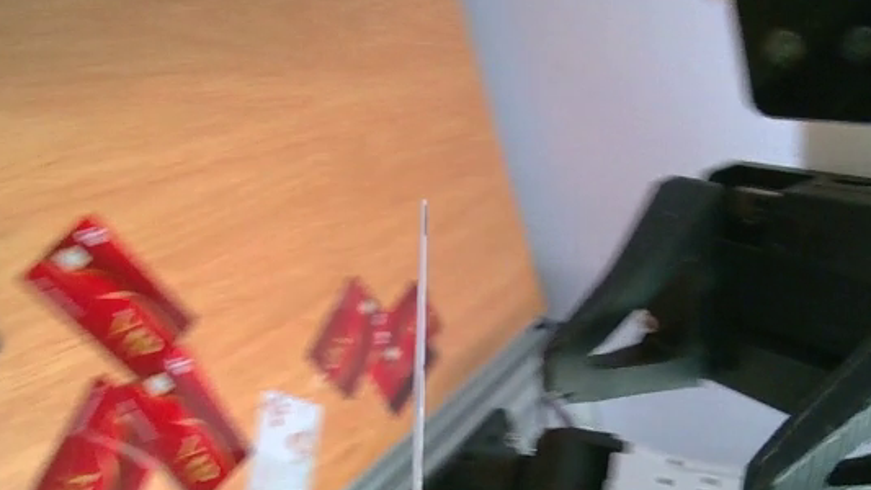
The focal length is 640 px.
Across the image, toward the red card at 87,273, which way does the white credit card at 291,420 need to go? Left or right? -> Left.
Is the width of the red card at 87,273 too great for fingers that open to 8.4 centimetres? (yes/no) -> No.
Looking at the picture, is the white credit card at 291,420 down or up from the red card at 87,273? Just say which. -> Down.
